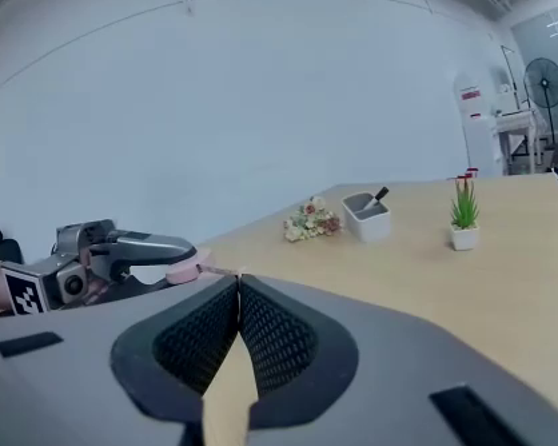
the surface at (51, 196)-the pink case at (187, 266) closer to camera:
pink case at (187, 266)
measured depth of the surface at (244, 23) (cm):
84.4
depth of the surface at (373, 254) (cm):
45.6
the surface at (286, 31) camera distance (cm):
93.3
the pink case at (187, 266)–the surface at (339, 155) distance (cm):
121.5
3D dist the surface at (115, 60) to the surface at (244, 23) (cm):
83.4
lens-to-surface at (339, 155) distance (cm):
120.7
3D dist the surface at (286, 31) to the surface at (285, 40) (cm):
8.1
